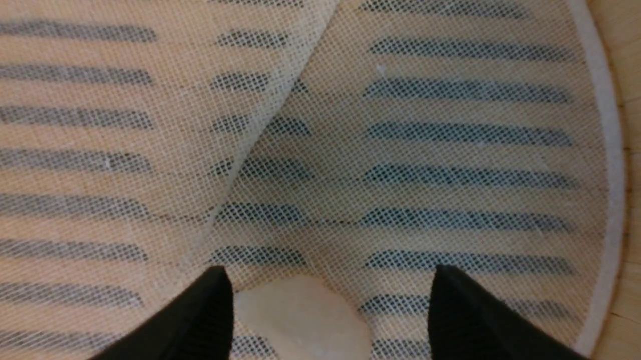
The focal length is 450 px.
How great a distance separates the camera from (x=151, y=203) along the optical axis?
143 millimetres

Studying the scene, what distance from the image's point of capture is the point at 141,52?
0.14 m

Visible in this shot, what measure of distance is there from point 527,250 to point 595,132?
0.153 feet

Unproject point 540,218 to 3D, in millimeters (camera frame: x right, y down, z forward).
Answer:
(73, 11, 153)

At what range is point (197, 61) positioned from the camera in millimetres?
146

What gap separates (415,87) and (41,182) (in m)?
0.12

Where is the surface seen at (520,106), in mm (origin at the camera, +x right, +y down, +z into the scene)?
(66, -27, 153)

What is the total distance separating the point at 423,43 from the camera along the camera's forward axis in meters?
0.15

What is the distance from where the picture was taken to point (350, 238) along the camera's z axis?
148 mm

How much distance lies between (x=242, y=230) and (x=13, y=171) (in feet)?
0.24

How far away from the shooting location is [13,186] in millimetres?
141

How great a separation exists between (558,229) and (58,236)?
0.16 m

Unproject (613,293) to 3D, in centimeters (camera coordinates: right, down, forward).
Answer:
(9.7, 3.6, 15.2)

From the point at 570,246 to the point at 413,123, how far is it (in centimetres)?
6.8

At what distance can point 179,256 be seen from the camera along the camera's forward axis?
0.470 feet

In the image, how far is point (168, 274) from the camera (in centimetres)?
14.3

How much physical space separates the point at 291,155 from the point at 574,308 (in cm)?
10.7

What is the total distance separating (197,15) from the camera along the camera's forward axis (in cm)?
14.4
